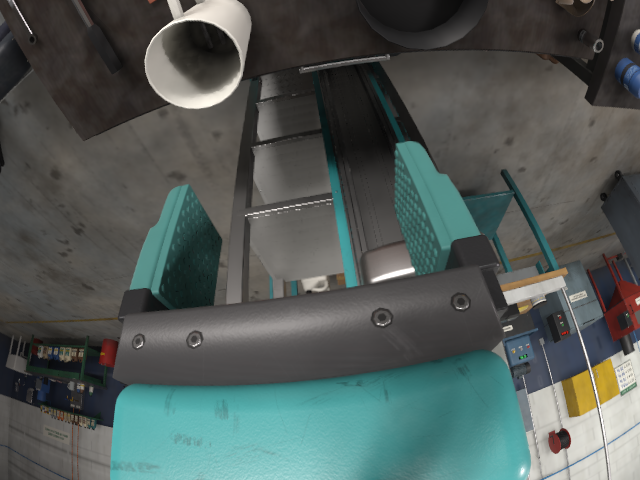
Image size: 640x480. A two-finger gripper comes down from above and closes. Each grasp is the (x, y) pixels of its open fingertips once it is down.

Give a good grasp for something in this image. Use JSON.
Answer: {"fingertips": [[583, 48], [593, 28]]}

